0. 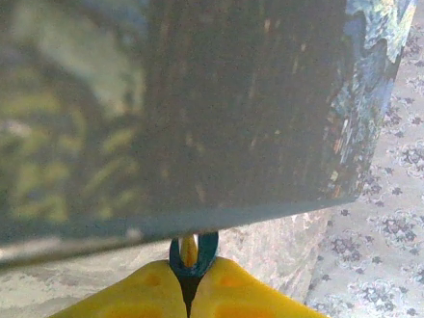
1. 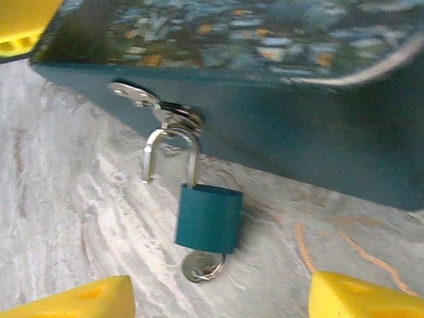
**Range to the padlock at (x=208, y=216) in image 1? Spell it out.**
Five inches

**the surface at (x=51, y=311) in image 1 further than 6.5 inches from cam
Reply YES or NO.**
NO

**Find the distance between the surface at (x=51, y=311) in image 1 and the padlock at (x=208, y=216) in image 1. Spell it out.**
Three inches

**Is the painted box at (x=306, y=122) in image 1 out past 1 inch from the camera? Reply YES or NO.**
YES

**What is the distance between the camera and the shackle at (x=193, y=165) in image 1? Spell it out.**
Five inches

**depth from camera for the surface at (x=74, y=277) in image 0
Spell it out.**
Five inches

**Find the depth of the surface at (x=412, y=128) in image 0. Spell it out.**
Twenty-four inches

